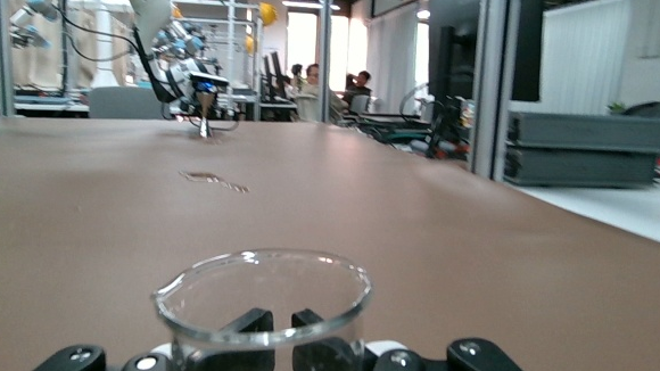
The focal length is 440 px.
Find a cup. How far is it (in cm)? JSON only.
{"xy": [260, 313], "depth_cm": 13.6}
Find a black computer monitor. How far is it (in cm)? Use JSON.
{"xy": [454, 9], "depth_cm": 126.3}
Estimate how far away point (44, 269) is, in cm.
31.6
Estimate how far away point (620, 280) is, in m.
0.334
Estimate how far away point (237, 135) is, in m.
1.210
